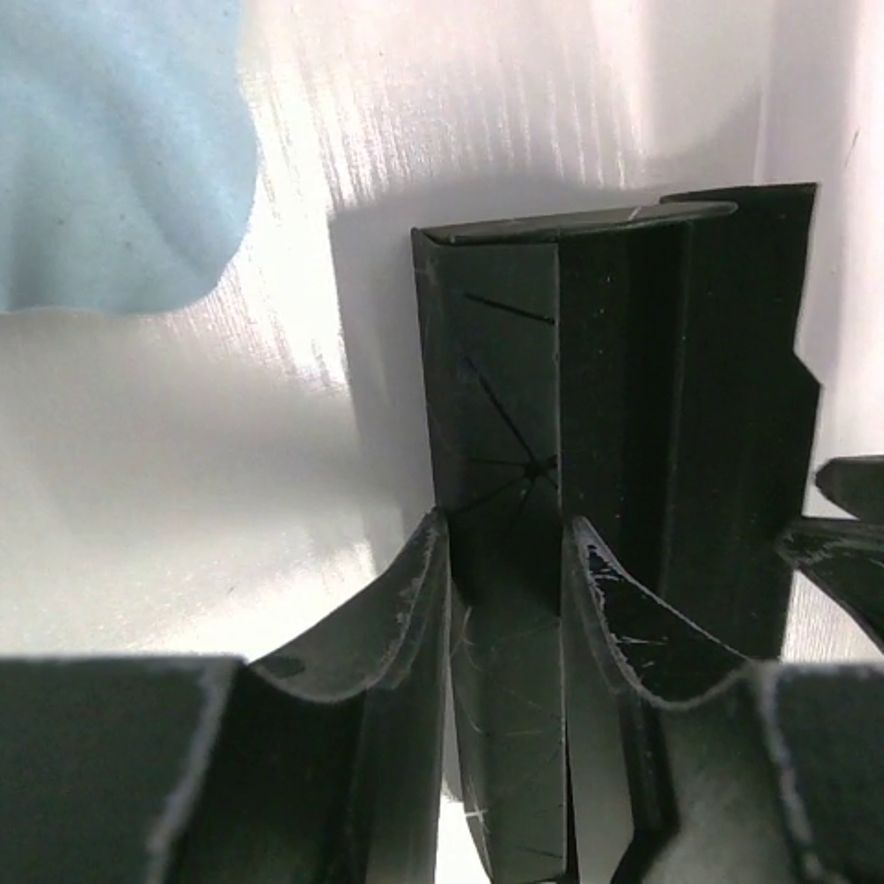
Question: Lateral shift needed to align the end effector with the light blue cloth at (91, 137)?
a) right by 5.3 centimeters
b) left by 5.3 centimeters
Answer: b) left by 5.3 centimeters

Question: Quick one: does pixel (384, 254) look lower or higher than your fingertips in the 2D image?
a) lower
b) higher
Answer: b) higher

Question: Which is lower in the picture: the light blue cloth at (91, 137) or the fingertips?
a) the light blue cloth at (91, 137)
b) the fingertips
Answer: b) the fingertips

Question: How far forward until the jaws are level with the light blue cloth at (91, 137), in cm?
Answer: 0.8 centimeters

